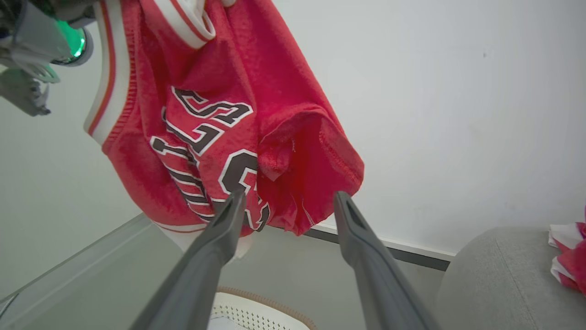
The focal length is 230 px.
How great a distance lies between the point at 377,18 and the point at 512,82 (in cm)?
31.2

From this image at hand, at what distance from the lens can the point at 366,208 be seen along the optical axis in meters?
0.69

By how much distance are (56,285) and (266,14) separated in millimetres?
981

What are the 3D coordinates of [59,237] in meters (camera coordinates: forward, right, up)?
(0.628, -0.689, -0.159)

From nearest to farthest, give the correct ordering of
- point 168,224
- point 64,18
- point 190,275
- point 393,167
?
point 190,275 < point 64,18 < point 168,224 < point 393,167

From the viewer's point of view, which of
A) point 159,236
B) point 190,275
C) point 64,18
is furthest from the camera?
point 159,236

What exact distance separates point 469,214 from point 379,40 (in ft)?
1.64

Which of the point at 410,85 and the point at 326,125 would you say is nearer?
the point at 326,125

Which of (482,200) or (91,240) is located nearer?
(482,200)

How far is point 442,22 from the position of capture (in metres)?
0.44

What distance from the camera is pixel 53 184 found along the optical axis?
60.1 centimetres

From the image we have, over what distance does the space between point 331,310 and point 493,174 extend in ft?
1.73

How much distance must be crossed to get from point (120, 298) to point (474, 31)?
1109 millimetres

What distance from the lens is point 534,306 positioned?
0.23 meters

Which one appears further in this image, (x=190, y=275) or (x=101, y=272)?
(x=101, y=272)

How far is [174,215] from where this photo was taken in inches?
7.40

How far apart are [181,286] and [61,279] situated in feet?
3.16

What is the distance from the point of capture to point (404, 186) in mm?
616

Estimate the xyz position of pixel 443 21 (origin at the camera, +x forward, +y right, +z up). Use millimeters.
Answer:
(439, 315, 336)

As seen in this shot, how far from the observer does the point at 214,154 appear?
0.538 feet

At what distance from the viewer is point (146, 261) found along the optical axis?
0.77 metres

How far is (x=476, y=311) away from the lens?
0.29 metres

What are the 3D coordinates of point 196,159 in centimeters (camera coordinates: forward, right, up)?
(16.4, -7.0, 1.8)
